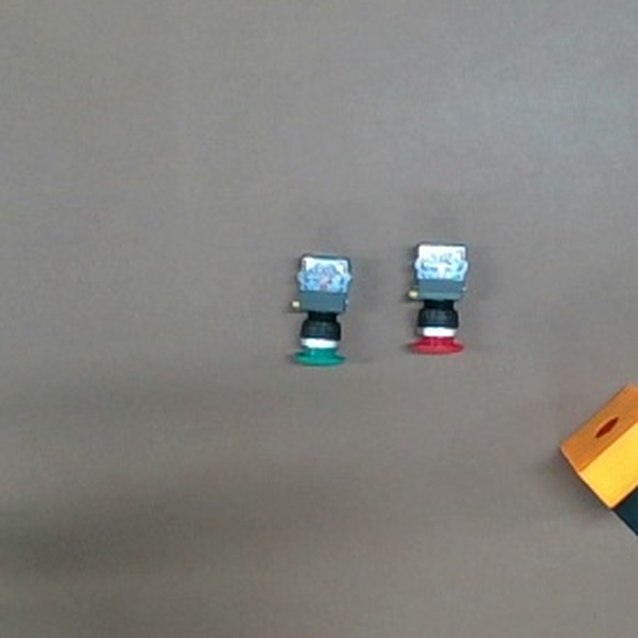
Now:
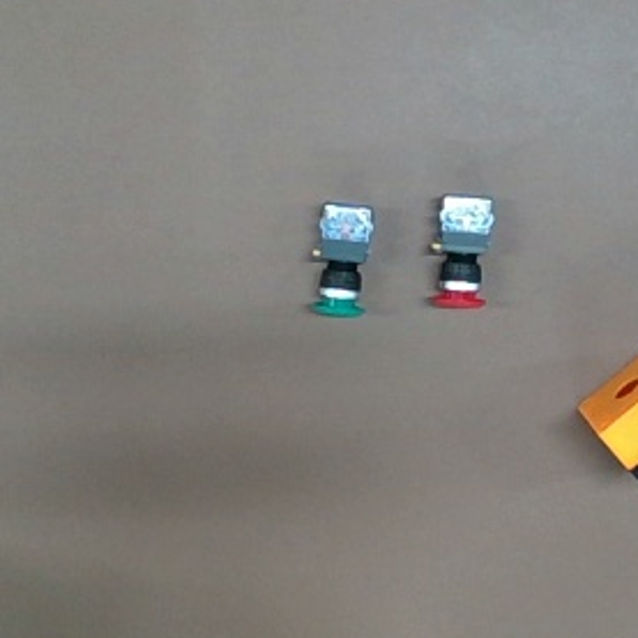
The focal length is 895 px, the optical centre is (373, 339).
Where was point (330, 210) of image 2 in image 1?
[308, 262]
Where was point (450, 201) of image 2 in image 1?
[425, 249]
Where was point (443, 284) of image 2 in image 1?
[421, 331]
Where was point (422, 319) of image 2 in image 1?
[402, 365]
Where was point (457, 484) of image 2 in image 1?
[444, 528]
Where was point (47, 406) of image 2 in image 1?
[36, 463]
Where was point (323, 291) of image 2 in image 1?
[304, 341]
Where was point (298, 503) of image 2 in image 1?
[287, 552]
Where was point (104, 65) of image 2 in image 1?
[86, 130]
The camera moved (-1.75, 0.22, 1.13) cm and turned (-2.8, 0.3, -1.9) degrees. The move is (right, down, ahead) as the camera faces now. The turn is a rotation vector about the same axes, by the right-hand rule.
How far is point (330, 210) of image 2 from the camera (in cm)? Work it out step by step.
Same point in image 1: (308, 262)
Lens distortion: small
Corrected for the turn = (308, 262) rotated by (2.8, -0.3, 1.9) degrees = (306, 215)
Shift in x = 306 − 330 = -24 px
Pixels from centre = 306 − 373 = -67 px
Depth = (focal length × move right − pixels from centre × move ahead) / shift = (895 × (-1.75) − (-67) × 1.13) / (-24) = (-1566.25 − (-75.71)) / (-24) = -1490.54 / (-24) = 62.1 cm
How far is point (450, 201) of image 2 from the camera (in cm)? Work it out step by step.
Same point in image 1: (425, 249)
Lens distortion: small
Corrected for the turn = (425, 249) rotated by (2.8, -0.3, 1.9) degrees = (424, 206)
Shift in x = 424 − 450 = -26 px
Pixels from centre = 424 − 373 = 51 px
Depth = (focal length × move right − pixels from centre × move ahead) / shift = (895 × (-1.75) − 51 × 1.13) / (-26) = (-1566.25 − 57.63) / (-26) = -1623.88 / (-26) = 62.5 cm
